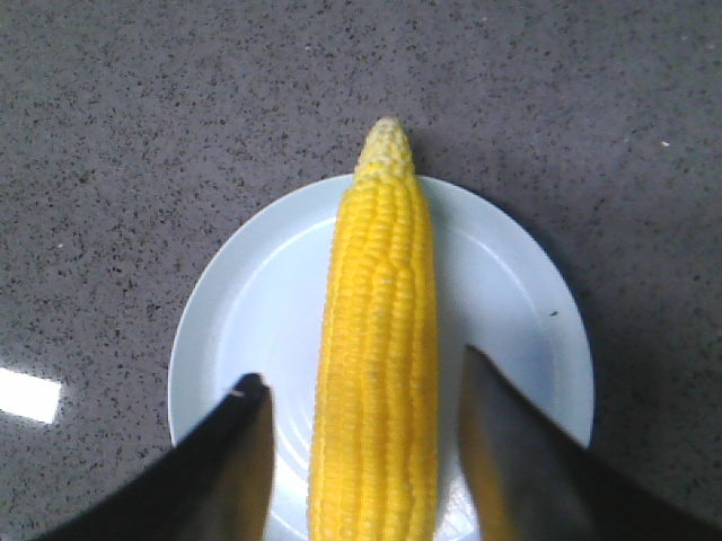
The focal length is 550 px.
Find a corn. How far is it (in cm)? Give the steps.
Location: (372, 484)
Opposite edges: (323, 328), (436, 332)
Size in the image = sqrt((436 - 323)^2 + (332 - 328)^2) = 113 px
True size ≈ 4.5 cm
Distance from the camera = focal length * true size / size in the image = 550 * 4.5 / 113 = 21.9 cm
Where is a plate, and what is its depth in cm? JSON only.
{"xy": [254, 309], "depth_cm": 27.5}
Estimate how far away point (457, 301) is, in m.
0.25
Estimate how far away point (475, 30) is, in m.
0.28
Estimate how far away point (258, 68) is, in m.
0.31
